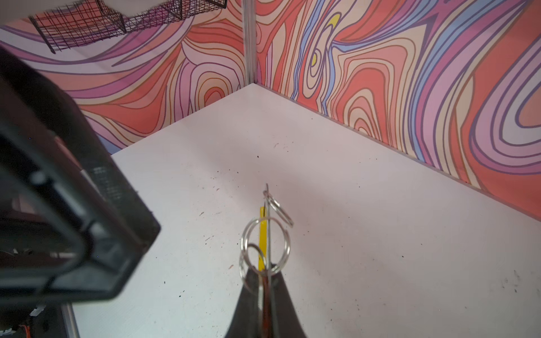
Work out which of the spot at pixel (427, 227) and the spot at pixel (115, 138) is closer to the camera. the spot at pixel (427, 227)
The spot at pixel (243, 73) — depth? 781 mm
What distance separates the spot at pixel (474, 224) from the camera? 381 mm
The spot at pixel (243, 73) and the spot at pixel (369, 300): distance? 782 mm
